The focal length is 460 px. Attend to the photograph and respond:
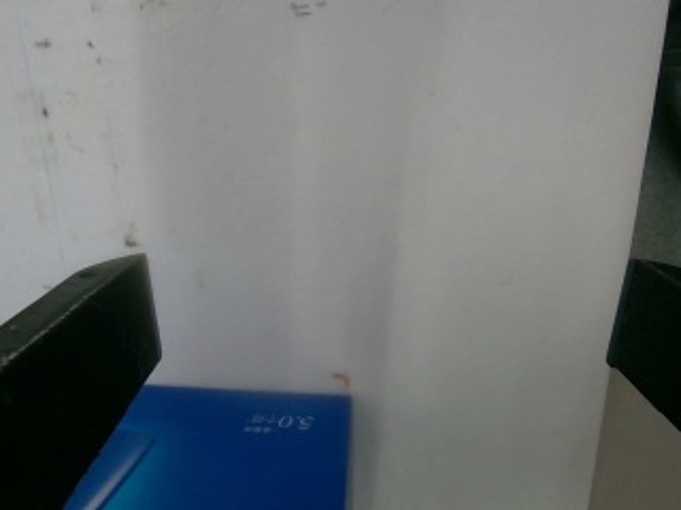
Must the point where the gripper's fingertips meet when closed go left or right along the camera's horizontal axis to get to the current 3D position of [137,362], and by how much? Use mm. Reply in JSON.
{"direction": "left", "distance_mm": 48}

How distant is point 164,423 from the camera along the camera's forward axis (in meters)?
0.23

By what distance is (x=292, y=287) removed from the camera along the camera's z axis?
9.61 inches

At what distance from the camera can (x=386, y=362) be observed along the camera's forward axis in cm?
25.2

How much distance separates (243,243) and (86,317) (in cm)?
16.8

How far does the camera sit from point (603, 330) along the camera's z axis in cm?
24.2

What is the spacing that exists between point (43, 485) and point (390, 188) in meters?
0.19

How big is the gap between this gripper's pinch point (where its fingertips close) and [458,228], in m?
0.13

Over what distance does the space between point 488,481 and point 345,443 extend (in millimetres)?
106

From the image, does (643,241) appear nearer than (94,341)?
No

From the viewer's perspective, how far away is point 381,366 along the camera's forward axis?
0.25m

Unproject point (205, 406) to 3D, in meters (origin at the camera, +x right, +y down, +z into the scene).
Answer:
(-0.072, 0.081, 0.243)

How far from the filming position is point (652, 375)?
3.20 inches

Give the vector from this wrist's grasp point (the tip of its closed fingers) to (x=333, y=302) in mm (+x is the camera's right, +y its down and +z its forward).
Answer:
(-13, 19, 132)

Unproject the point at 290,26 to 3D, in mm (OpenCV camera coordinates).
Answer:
(-23, -105, 211)

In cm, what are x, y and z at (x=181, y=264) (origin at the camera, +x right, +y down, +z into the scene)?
(-8.4, 0.5, 24.4)

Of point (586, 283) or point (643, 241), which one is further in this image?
point (643, 241)

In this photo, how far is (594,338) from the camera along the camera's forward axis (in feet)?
0.80

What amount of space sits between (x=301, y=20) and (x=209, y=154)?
7.7cm

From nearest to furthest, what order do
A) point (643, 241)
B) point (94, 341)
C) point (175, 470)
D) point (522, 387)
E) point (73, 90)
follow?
point (94, 341)
point (175, 470)
point (73, 90)
point (522, 387)
point (643, 241)

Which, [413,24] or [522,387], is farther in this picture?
[522,387]

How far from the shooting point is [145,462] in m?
0.20

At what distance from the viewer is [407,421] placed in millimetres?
261

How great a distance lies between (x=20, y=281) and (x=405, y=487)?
0.25 metres

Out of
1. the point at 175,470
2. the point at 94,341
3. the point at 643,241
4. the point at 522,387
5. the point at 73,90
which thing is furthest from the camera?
the point at 643,241

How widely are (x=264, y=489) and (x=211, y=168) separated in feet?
0.49

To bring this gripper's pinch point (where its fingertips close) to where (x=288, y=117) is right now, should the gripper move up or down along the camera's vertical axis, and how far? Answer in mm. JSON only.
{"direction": "up", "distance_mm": 73}
